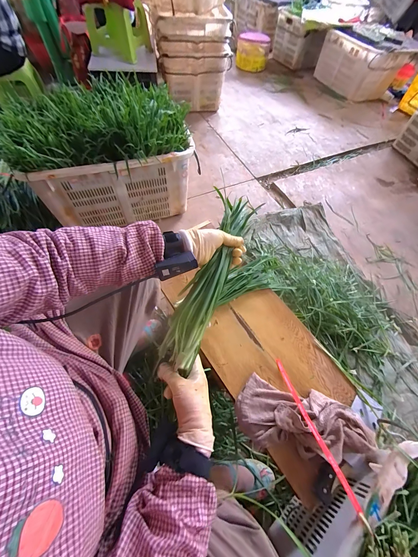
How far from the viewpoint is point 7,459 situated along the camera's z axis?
189 millimetres

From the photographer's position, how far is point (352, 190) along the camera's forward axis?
141.1 cm

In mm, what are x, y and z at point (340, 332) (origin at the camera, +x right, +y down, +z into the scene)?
(526, 217, 909)

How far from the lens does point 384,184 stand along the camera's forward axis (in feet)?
4.81

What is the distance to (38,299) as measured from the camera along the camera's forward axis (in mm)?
306

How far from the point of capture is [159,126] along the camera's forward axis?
846mm

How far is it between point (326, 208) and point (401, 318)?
0.67m

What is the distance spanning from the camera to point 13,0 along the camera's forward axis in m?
1.57

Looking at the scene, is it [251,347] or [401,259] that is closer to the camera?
[251,347]

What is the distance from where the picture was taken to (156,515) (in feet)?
0.94

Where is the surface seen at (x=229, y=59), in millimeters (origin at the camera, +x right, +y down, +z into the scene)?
(125, -1364, 1415)

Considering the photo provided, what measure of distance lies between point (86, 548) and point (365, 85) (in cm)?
281.3

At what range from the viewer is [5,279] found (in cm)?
26.8

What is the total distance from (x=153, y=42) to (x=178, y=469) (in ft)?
6.97

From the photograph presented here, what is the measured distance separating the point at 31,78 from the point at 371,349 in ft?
7.89

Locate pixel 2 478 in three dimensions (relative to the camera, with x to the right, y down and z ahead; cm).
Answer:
(-16.2, 15.7, 17.8)

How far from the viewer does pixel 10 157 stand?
0.74 meters

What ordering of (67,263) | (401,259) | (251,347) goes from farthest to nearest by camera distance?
(401,259) > (251,347) > (67,263)

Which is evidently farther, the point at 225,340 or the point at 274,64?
the point at 274,64

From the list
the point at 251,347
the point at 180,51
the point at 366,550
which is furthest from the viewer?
the point at 180,51

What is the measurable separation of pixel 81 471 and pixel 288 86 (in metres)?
2.64

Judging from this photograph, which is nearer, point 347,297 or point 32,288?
point 32,288

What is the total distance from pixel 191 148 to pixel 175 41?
0.94m
